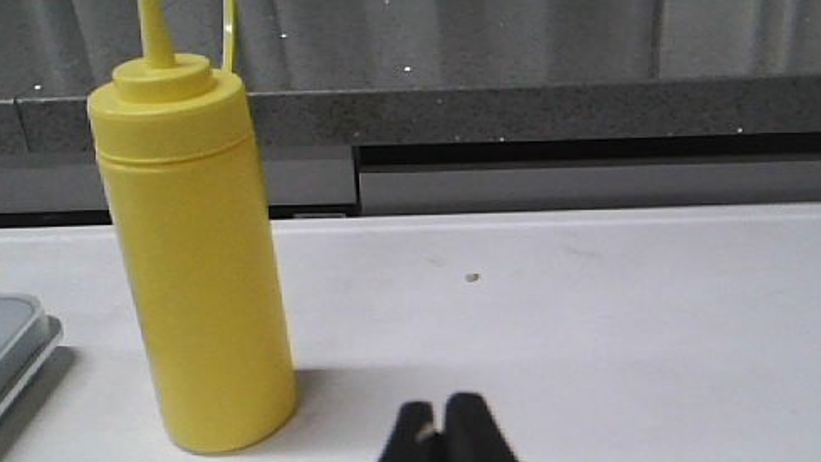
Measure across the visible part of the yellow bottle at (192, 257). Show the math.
Actual size: about 18.9 cm
Opposite edges: (160, 5), (217, 450)
Size in pixels = sqrt((217 - 160)^2 + (450 - 5)^2) = 449 px
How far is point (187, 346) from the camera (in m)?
0.34
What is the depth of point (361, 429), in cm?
38.0
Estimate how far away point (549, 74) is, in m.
0.55
